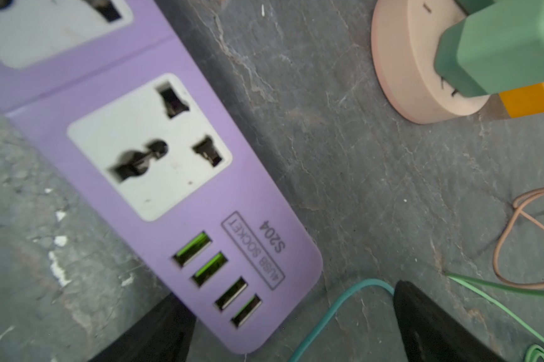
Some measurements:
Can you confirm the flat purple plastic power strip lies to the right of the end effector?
Nope

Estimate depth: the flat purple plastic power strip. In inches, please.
2.8 inches

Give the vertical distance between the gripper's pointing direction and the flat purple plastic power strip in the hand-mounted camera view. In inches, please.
2.1 inches up

